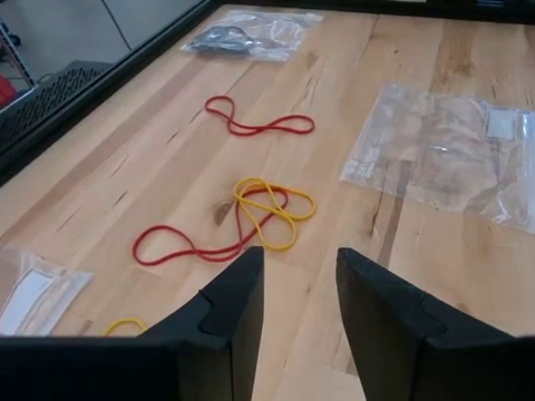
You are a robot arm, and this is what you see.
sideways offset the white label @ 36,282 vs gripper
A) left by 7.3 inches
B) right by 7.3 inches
A
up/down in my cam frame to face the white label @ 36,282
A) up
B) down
B
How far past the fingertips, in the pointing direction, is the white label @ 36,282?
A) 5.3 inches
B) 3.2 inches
A
